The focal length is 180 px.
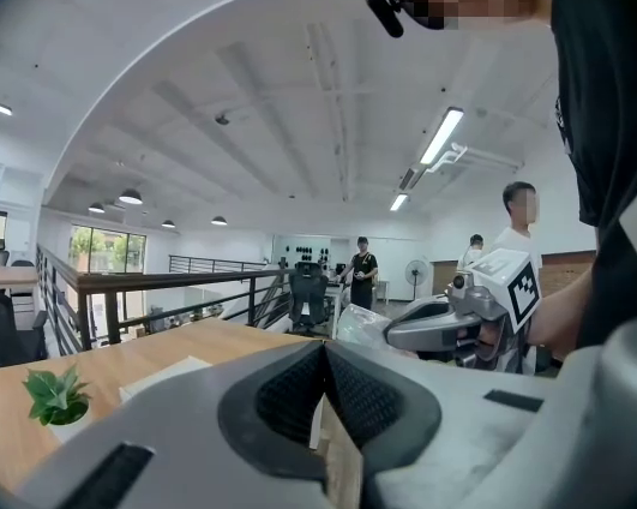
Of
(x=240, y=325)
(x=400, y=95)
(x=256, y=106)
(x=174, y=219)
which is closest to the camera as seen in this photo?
(x=240, y=325)

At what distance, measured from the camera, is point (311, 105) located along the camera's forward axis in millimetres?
2470

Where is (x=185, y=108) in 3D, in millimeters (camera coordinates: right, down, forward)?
(-2465, -2674, 2360)

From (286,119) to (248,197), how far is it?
3.841 m

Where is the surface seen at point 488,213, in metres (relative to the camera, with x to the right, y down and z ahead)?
(3.452, -0.840, 2.820)

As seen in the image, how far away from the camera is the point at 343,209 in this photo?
19.677 ft

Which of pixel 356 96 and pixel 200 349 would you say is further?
pixel 356 96

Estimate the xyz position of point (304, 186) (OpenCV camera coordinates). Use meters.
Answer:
(-0.460, -2.142, 5.521)

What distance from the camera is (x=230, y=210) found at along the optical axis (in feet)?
20.195

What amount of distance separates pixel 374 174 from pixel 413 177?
1447 millimetres

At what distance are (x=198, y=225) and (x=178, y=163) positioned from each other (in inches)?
106.77

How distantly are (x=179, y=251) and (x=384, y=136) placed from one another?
24.199ft

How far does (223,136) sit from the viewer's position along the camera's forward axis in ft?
10.887

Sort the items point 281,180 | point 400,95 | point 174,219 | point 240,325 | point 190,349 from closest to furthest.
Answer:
point 190,349 → point 240,325 → point 400,95 → point 281,180 → point 174,219

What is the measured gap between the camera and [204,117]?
2.652 meters

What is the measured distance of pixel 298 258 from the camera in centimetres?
618.2

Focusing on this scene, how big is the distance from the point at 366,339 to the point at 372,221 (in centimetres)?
603.4

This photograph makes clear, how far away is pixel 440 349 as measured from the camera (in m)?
0.170

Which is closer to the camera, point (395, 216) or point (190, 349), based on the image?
point (190, 349)

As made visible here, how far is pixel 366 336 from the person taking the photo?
19.6 centimetres

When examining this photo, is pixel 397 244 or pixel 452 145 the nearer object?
pixel 452 145

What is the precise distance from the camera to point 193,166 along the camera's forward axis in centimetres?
423.2

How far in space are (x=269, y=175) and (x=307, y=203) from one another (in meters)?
1.614
